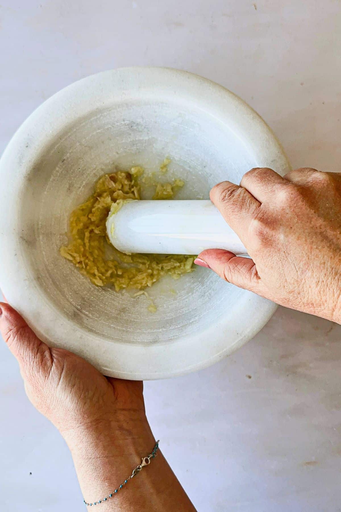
What distance is the beaded bracelet from the camera at? Answer in a sentence.
Answer: It's about 0.419 m away.
Estimate depth: the surface at (x=189, y=400). Answer in a sentence.
Answer: That's 0.510 m.
the camera and the surface at (x=23, y=301) more than 0.6 m apart? True or false?
Answer: False
